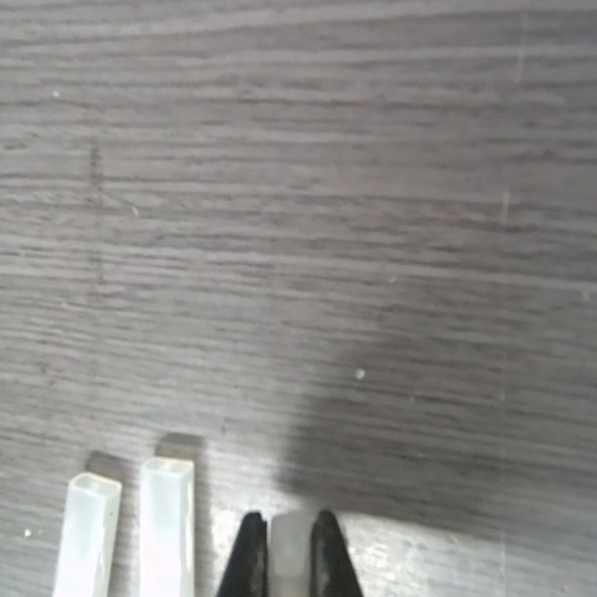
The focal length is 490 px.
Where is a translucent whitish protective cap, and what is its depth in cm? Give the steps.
Pixel: (93, 493)
Edges: (55, 573), (108, 580)
Size in pixels = √((108 − 55)² + (580 − 573)²) = 53 px
Physical size ≈ 1.3 cm
Depth = focal length × physical size / size in pixels = 490 × 1.3 / 53 = 12.0 cm
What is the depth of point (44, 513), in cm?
12.5
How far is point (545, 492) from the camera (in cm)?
9.6
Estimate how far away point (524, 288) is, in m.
0.09
